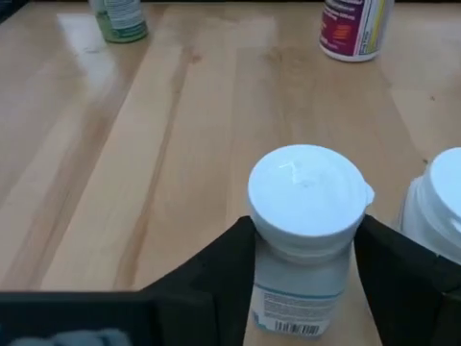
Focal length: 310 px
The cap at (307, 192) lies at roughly 101 mm from the camera.
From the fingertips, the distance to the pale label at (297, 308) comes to 32 mm.
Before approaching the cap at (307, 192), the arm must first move 1 mm to the right and 15 mm up.
